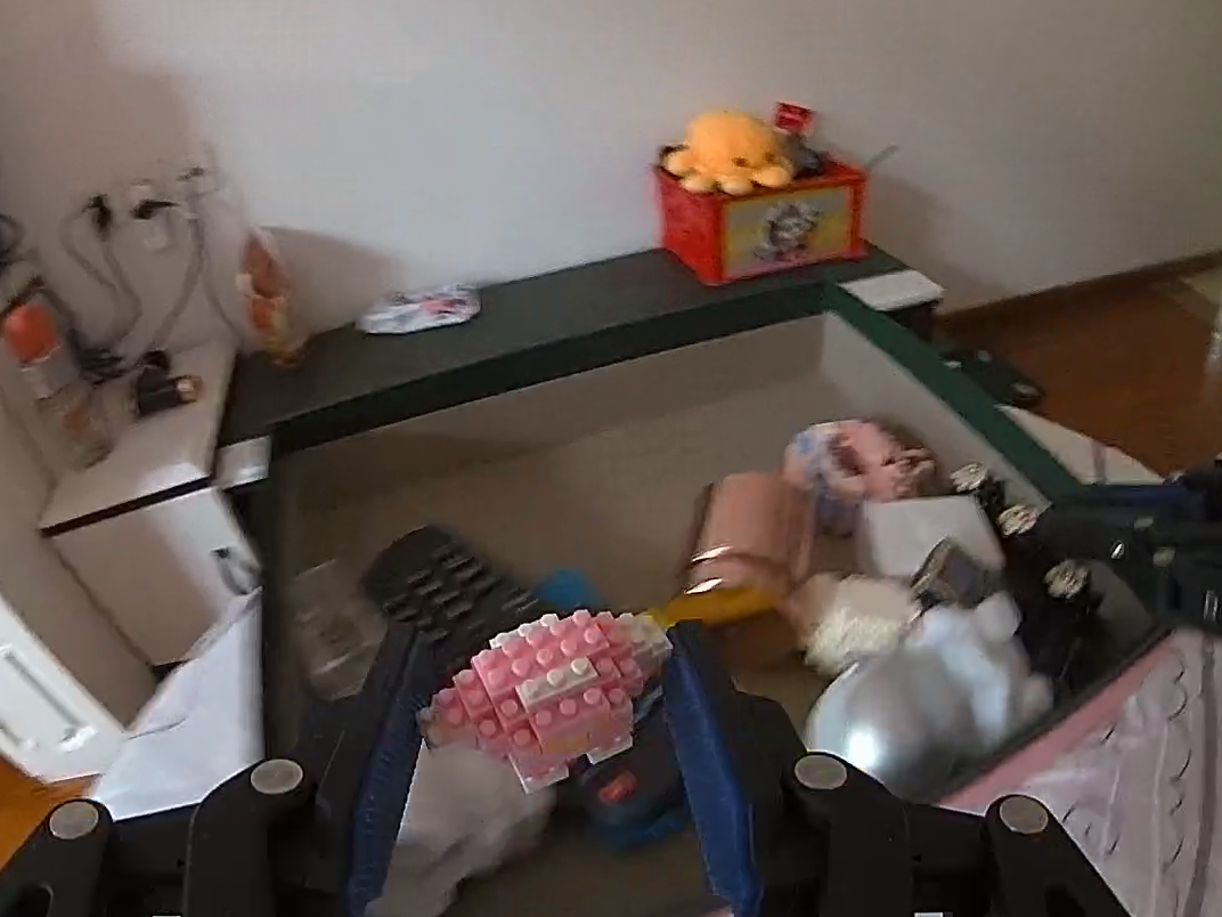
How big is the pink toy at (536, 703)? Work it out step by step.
Actual span ≈ 3.9 cm
Edge pixels: (452, 744), (667, 641)
Span in the image = √((667 − 452)² + (744 − 641)²) = 238 px
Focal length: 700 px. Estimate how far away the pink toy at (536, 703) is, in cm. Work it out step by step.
Distance from the camera = focal length × actual span ÷ span in the image = 700 × 3.9 ÷ 238 = 11.5 cm
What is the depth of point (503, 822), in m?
0.166
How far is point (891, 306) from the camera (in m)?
1.014
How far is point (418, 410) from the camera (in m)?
0.303
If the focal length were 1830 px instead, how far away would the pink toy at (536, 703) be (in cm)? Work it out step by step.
Distance from the camera = focal length × actual span ÷ span in the image = 1830 × 3.9 ÷ 238 = 30.0 cm
